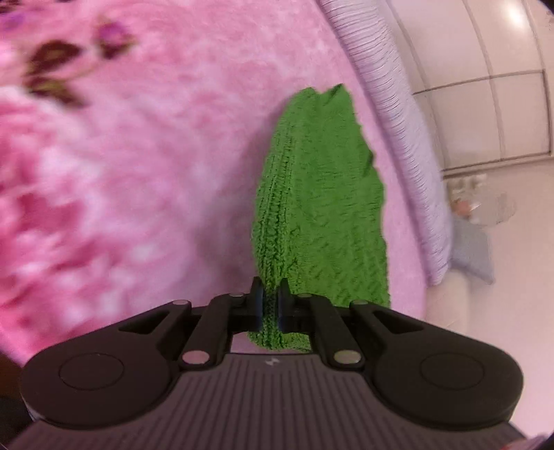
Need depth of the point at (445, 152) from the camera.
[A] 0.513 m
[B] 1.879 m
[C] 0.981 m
B
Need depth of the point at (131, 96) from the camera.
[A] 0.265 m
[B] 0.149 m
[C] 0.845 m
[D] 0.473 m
B
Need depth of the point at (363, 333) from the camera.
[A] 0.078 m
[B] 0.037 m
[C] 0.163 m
A
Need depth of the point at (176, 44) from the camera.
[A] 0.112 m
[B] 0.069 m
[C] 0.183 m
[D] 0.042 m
C
